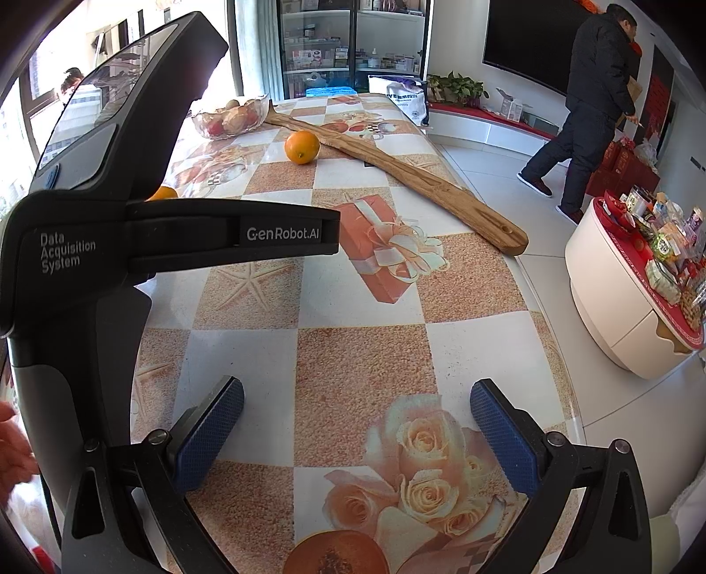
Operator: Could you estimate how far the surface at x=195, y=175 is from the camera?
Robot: 10 in
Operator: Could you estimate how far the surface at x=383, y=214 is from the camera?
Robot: 7 in
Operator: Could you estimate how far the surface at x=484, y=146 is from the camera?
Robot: 65 in
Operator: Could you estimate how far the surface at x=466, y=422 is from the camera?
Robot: 4 in
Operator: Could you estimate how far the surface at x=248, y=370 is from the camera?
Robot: 5 in
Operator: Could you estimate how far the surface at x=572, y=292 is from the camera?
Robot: 35 in
